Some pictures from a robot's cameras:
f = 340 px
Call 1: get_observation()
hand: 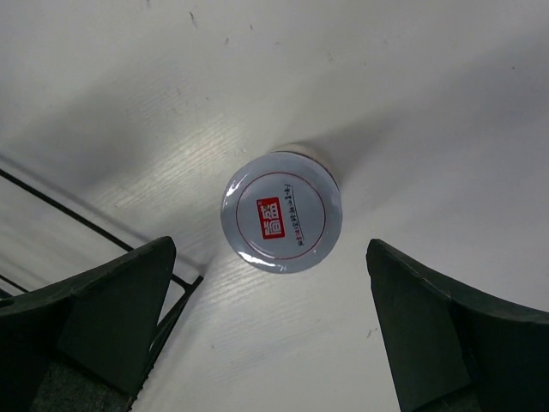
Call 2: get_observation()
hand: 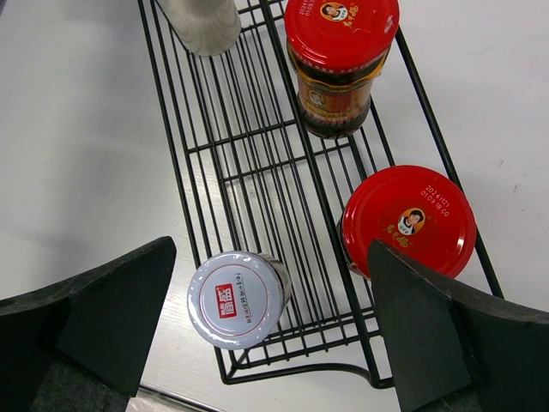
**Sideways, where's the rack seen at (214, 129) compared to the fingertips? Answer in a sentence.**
It's 9 cm to the left.

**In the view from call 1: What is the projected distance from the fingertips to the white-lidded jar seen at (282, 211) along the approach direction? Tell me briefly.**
Close to 2 cm.

